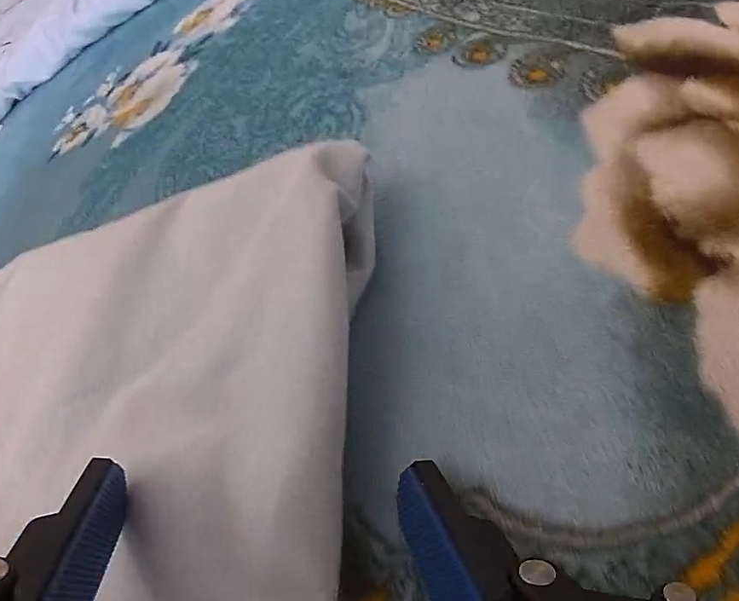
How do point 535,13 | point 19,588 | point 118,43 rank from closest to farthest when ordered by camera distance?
point 19,588 < point 535,13 < point 118,43

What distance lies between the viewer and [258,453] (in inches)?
4.42

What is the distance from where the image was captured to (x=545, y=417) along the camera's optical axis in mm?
117

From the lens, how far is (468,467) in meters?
0.119

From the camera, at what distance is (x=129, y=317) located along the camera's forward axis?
0.148 metres

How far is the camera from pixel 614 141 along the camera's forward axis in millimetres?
142

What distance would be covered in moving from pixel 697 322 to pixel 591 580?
2.50 inches

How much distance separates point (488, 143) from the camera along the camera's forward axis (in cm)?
16.4

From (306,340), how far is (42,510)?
0.097m

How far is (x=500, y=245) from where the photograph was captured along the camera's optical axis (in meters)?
0.144

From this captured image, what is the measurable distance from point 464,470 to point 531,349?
33 millimetres

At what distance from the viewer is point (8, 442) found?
146 mm

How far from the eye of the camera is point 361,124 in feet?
0.642

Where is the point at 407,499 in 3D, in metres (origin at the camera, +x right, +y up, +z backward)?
(0.009, -0.042, -0.107)

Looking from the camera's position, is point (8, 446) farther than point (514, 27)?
No

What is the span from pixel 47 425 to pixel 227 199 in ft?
0.305

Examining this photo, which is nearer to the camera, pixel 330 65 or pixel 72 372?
pixel 72 372

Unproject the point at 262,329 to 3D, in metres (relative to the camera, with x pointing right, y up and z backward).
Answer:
(-0.026, -0.007, -0.128)

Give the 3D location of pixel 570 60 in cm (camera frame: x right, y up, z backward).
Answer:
(7.5, 8.4, -16.4)

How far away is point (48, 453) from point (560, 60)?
0.714 feet

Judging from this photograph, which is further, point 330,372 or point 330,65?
point 330,65

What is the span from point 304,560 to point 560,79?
0.165 meters

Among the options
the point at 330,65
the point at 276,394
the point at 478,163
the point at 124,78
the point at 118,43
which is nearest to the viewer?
the point at 276,394
